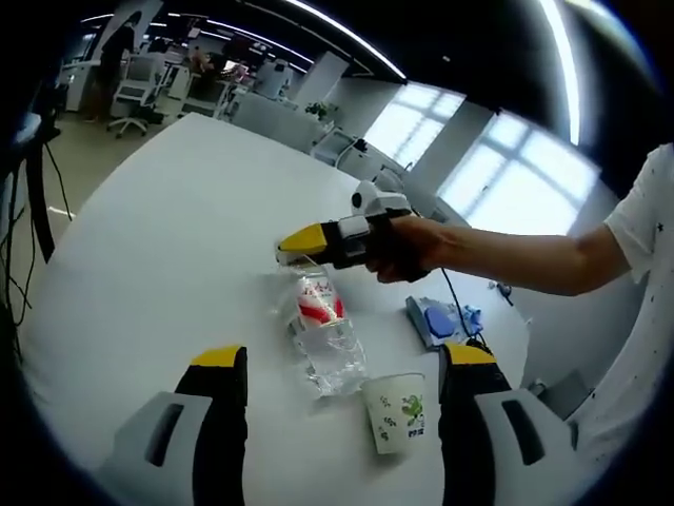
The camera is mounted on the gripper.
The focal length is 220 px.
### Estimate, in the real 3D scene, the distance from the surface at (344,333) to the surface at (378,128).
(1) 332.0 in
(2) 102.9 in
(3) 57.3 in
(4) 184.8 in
(4)

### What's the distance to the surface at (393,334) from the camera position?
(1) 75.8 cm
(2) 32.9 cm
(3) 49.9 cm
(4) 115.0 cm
(2)

